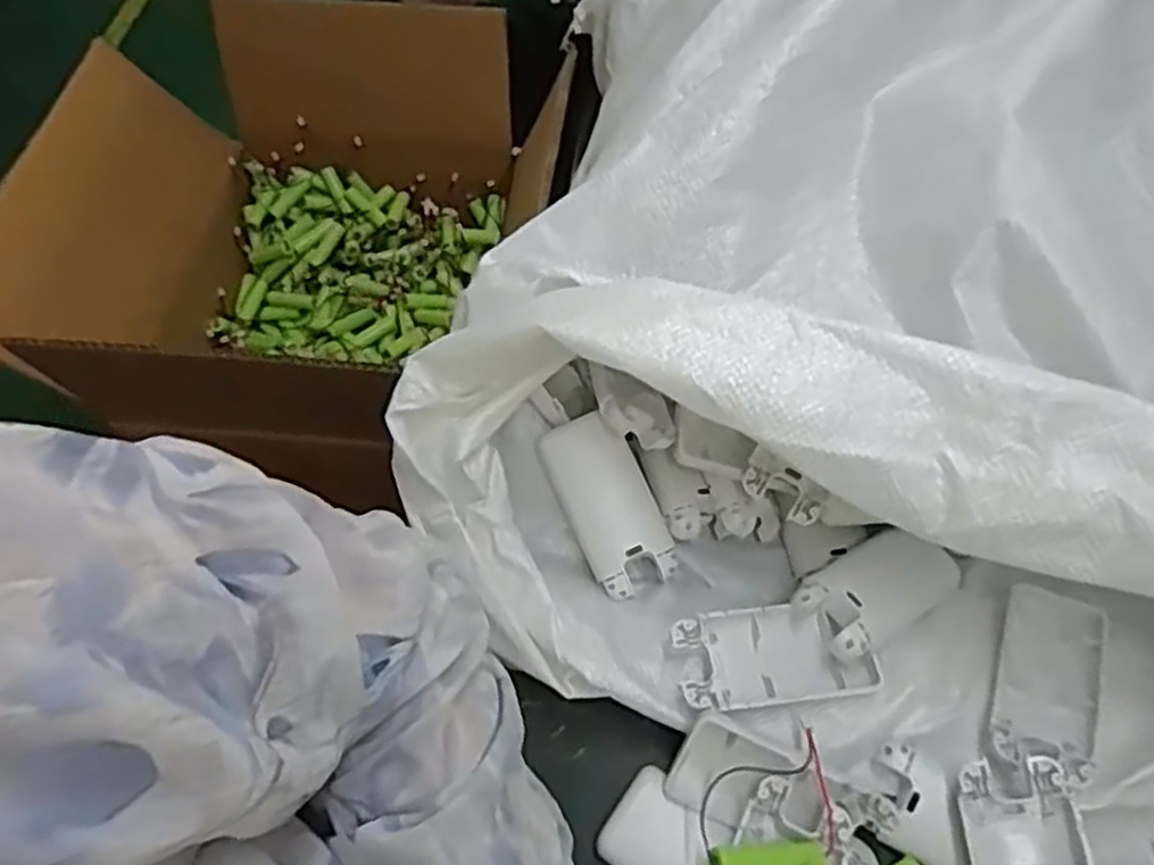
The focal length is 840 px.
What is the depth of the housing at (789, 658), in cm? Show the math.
Endpoints: (678, 683), (876, 658)
Physical size ≈ 9.5 cm
Size in pixels = √((876 − 678)² + (683 − 658)²) = 200 px
Depth = focal length × physical size / size in pixels = 840 × 9.5 / 200 = 39.9 cm
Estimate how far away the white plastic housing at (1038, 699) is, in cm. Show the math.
Endpoints: (1044, 588), (1016, 767)
Physical size ≈ 8.6 cm
Size in pixels = √((1044 − 1016)² + (767 − 588)²) = 181 px
Depth = focal length × physical size / size in pixels = 840 × 8.6 / 181 = 39.9 cm
